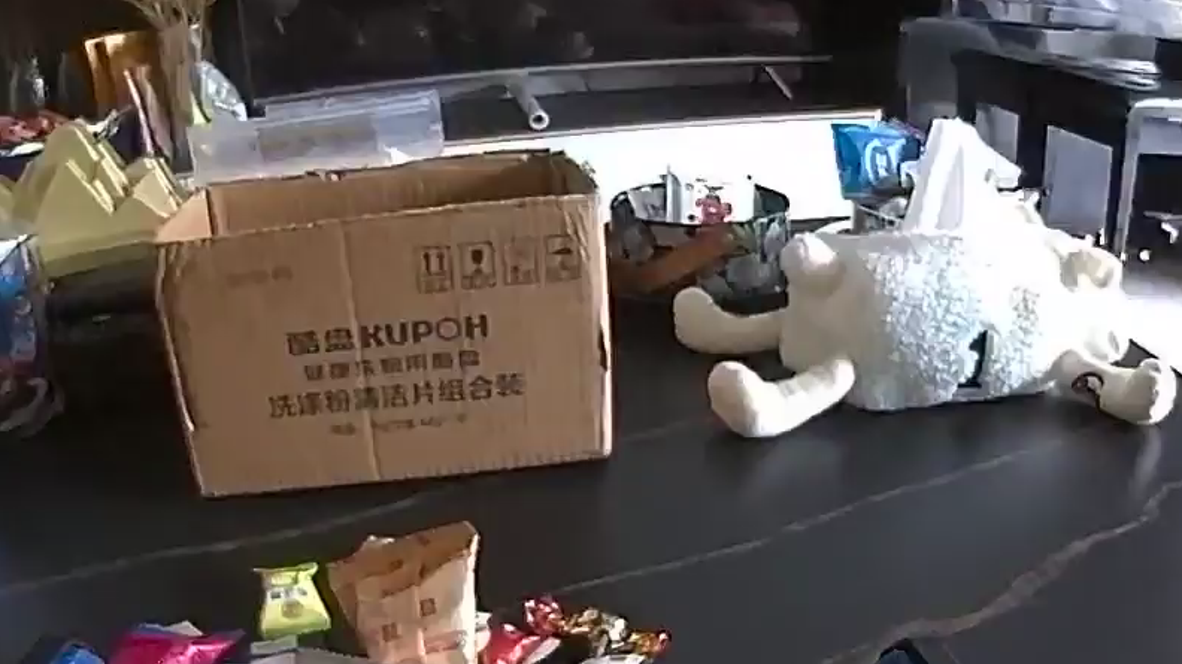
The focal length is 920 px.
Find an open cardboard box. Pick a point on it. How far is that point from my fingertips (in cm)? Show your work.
Where the fingertips would meet: at (496, 619), depth ≈ 12.9 cm
Open cardboard box: at (394, 324), depth ≈ 45.9 cm
Forward = object depth - fingertip depth = 45.9 - 12.9 = 33.0 cm
Right of the fingertips ≈ -4.8 cm
Down from the fingertips ≈ -5.7 cm
Total distance = √(forward² + right² + down²) = √(33.0² + (-4.8)² + (-5.7)²) = 33.8 cm
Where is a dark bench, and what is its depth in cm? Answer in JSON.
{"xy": [921, 531], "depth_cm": 42.1}
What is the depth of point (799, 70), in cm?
184.0
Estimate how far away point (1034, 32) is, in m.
1.463
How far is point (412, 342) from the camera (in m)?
0.463
